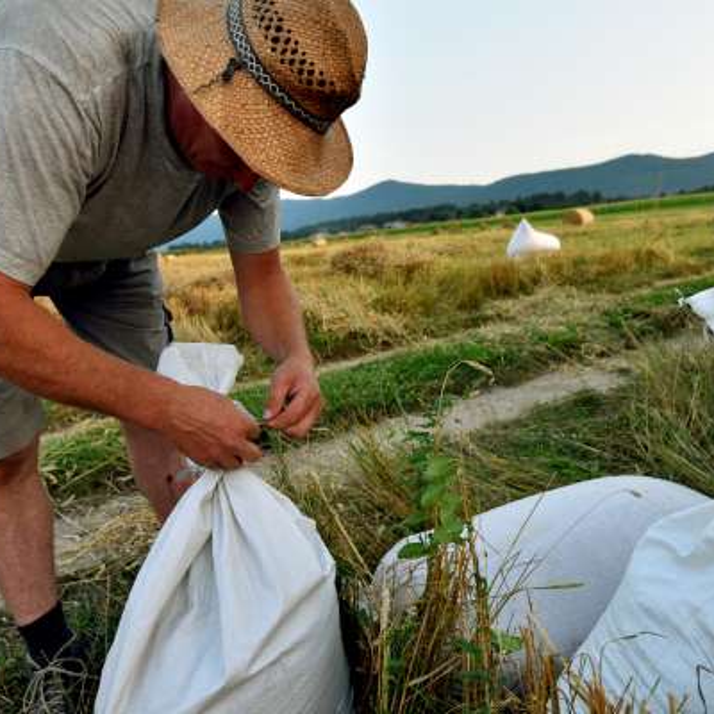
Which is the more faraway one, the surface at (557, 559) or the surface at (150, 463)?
The surface at (150, 463).
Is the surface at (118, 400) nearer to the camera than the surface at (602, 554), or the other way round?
The surface at (118, 400).
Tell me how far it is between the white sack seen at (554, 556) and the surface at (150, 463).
Around 2.5 ft.
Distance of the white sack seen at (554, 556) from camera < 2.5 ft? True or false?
False.
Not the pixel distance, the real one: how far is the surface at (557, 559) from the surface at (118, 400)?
Around 2.1 ft.
